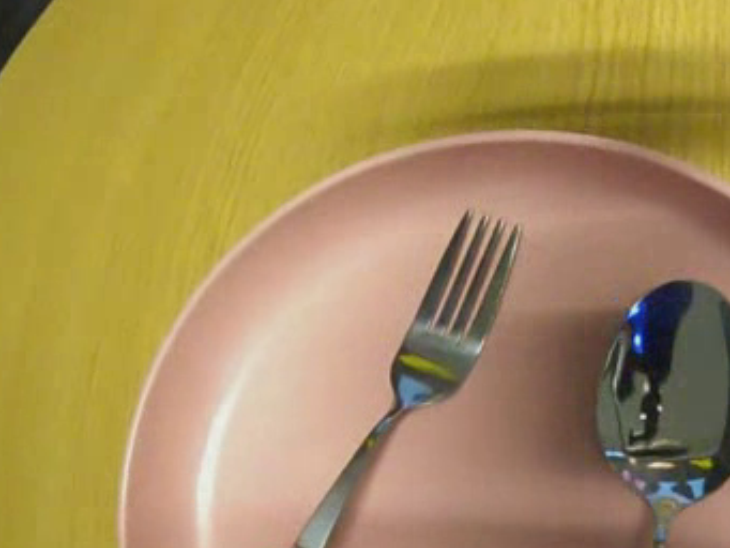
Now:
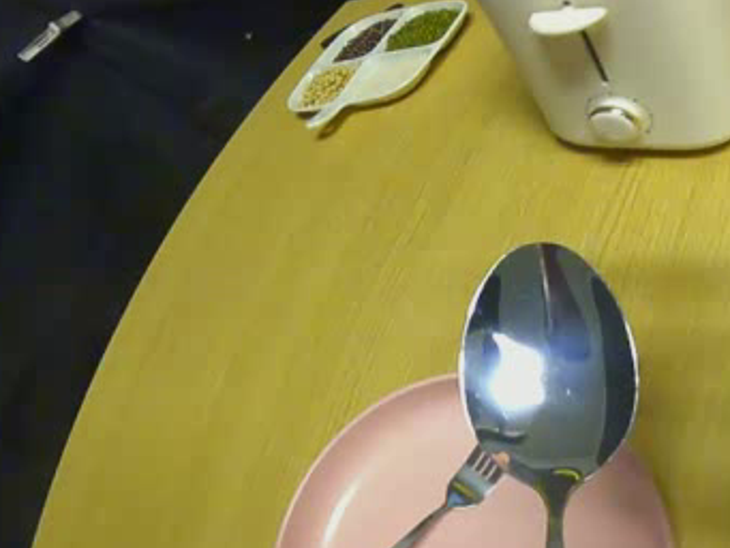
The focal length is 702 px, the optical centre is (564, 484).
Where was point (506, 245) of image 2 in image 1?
[431, 14]
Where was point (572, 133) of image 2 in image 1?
out of view
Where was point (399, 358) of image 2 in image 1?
[281, 184]
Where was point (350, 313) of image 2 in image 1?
[195, 146]
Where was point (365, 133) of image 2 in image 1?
out of view
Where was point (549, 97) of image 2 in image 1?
out of view
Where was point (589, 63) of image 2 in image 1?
out of view
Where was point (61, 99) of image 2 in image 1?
out of view
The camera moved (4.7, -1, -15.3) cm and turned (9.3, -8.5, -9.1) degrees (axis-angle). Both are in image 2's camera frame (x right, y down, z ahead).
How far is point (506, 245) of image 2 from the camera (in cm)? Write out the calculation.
Same point in image 1: (431, 14)
Lens distortion: too large to triangulate
Depth by eye ≈ 38.2 cm
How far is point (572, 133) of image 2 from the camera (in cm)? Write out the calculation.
Same point in image 1: out of view, so can't triangulate
Depth by eye ≈ 35.9 cm
